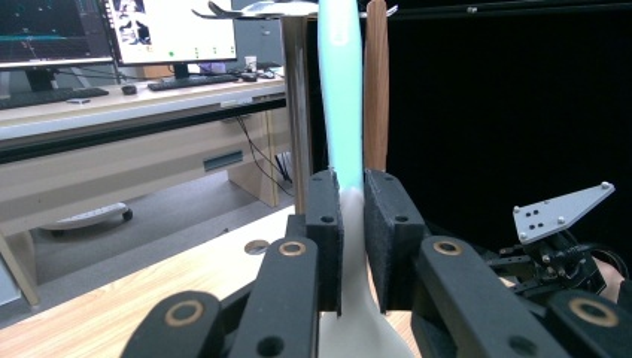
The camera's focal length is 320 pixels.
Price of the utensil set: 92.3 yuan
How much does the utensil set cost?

92.3 yuan

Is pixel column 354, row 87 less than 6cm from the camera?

Nope

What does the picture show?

A black gripper holds a kitchen utensil in front of a metal stand, with a desk and computer monitors in the background.

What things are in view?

Gripper, utensils, metal stand, desk, monitors, keyboards

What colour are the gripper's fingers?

Black

